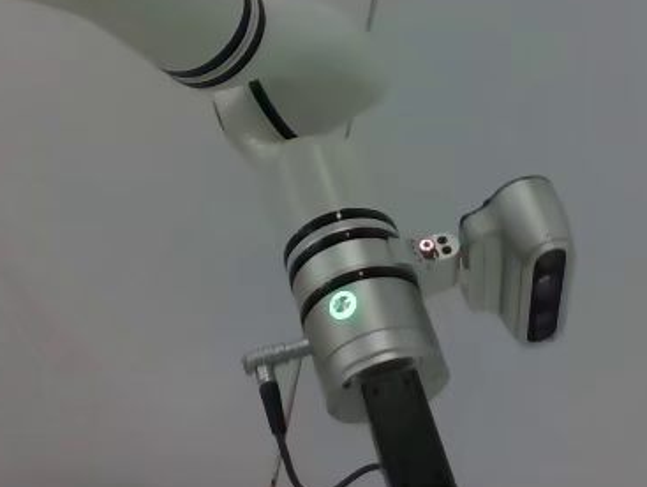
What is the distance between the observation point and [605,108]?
0.76 meters

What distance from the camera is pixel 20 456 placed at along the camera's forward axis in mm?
801

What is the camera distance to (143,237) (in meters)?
0.78

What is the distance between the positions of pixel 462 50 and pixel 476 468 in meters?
0.31

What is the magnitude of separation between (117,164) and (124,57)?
0.07 metres

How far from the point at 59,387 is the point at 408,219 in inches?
10.99

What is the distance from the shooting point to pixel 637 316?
786 mm

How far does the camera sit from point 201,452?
31.46 inches

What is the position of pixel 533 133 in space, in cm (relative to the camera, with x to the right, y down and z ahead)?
(15.2, -8.0, 76.5)

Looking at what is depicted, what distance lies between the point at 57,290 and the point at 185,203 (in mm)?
110

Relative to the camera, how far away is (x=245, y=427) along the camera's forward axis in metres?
0.80

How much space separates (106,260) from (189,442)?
14.6 cm

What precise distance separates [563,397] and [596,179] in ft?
0.55

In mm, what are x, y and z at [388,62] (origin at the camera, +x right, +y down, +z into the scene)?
(46, -129, 756)

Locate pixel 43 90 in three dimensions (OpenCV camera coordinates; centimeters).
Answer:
(-19.3, -10.6, 76.3)

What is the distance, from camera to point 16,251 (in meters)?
0.78

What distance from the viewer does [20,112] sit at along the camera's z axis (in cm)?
76.5

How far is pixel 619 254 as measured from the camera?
779 mm
